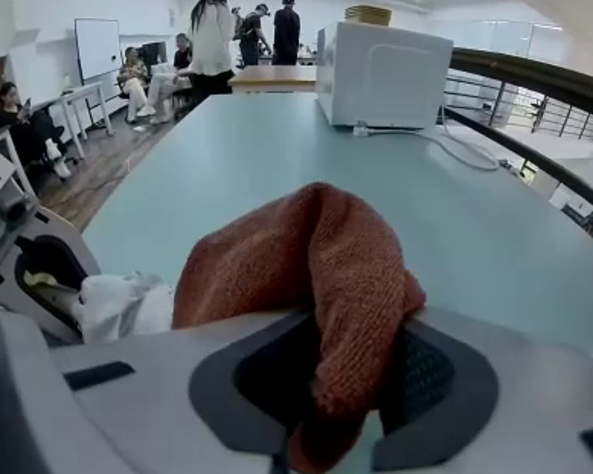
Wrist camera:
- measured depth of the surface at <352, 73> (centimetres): 42
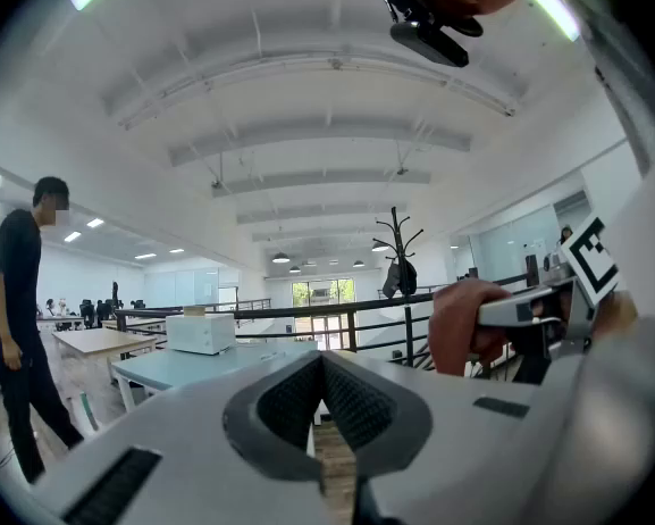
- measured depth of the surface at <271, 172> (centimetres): 367
